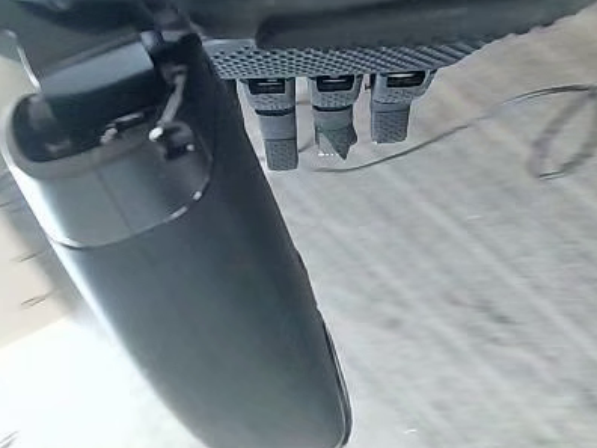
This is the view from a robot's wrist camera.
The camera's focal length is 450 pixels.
I want to know how far the point at (415, 343) is from the camera.
A) 198 cm
B) 78 cm
C) 316 cm
D) 124 cm
Answer: B)
The point at (404, 199) from the point at (522, 328), distance?
A) 16 cm
B) 24 cm
Answer: B)
Check whether the distance from the camera to the point at (404, 199) exceeds 100 cm.
A) No
B) Yes
Answer: A)
